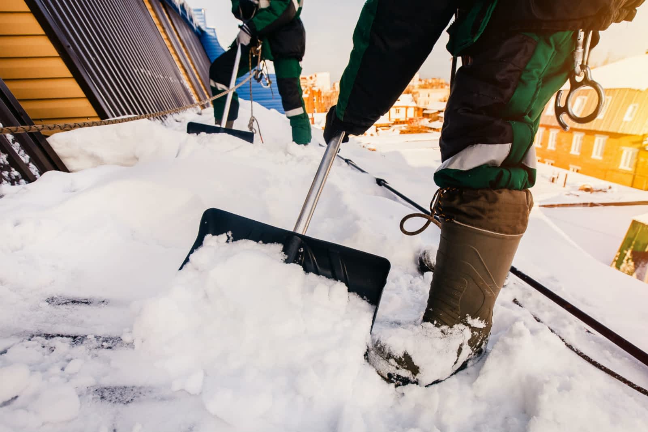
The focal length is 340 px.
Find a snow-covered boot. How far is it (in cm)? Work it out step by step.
Pixel: (459, 284)
Edges: (410, 381), (505, 191)
Apparent span = √((505 − 410)² + (381 − 191)²) = 212 px
True span ≈ 45.3 cm
Distance from the camera = focal length × true span ÷ apparent span = 340 × 45.3 ÷ 212 = 72.7 cm
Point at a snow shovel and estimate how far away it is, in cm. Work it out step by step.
Pixel: (303, 245)
Edges: (209, 208), (388, 271)
Apparent span = √((388 − 209)² + (271 − 208)²) = 190 px
True span ≈ 48.6 cm
Distance from the camera = focal length × true span ÷ apparent span = 340 × 48.6 ÷ 190 = 87.0 cm
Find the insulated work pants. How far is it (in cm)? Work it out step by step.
Pixel: (501, 109)
Edges: (463, 187), (538, 34)
Apparent span = √((538 − 463)² + (187 − 34)²) = 170 px
True span ≈ 33.4 cm
Distance from the camera = focal length × true span ÷ apparent span = 340 × 33.4 ÷ 170 = 66.8 cm
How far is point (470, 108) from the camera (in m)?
0.672
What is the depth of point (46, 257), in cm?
92.7
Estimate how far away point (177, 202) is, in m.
1.215
